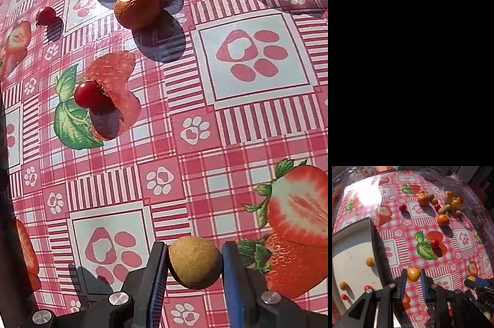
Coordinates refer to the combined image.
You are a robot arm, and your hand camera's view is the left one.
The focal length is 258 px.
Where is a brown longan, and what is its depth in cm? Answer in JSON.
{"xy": [194, 261], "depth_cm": 10.6}
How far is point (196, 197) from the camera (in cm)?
16.4
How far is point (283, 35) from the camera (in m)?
0.151
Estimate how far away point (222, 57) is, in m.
0.162
